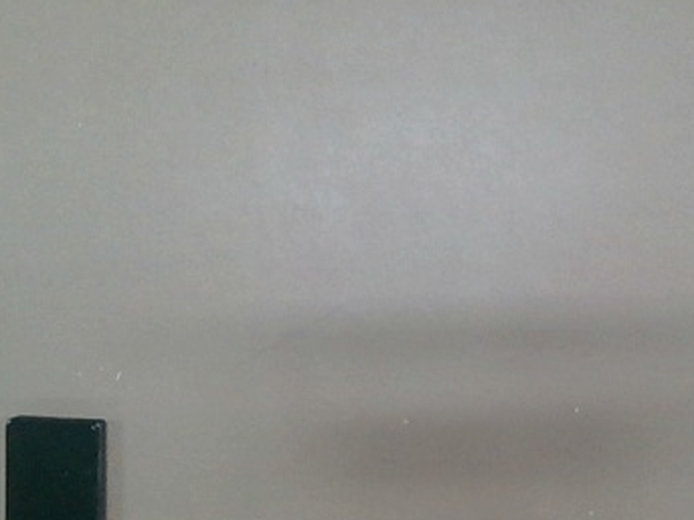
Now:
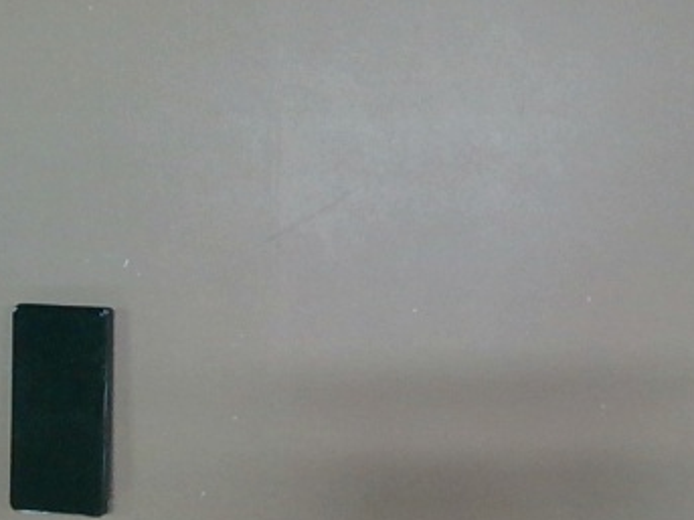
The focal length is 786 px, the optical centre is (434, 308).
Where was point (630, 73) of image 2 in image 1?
[617, 190]
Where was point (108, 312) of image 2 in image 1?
[100, 424]
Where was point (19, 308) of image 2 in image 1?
[12, 421]
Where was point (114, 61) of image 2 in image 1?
[104, 178]
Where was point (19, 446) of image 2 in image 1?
out of view
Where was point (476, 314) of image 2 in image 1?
[465, 425]
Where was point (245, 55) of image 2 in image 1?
[235, 172]
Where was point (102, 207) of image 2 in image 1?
[93, 321]
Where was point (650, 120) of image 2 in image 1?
[637, 235]
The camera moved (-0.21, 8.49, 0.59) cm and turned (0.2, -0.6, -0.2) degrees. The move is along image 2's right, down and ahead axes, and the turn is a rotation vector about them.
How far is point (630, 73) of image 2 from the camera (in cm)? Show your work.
Match in image 1: (617, 190)
Lens distortion: small
Corrected for the turn = (617, 190) rotated by (-0.2, 0.6, 0.2) degrees = (626, 193)
Shift in y = 193 - 73 = 120 px
Pixels from centre = 193 - 308 = -115 px
Depth = (focal length * move down - pixels from centre * move ahead) / shift = (786 * 8.49 - (-115) * 0.59) / 120 = (6673.14 - (-67.85)) / 120 = 6740.99 / 120 = 56.2 cm
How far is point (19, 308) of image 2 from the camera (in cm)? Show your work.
Match in image 1: (12, 421)
Lens distortion: small
Corrected for the turn = (12, 421) rotated by (-0.2, 0.6, 0.2) degrees = (22, 422)
Shift in y = 422 - 308 = 114 px
Pixels from centre = 422 - 308 = 114 px
Depth = (focal length * move down - pixels from centre * move ahead) / shift = (786 * 8.49 - 114 * 0.59) / 114 = (6673.14 - 67.26) / 114 = 6605.88 / 114 = 57.9 cm
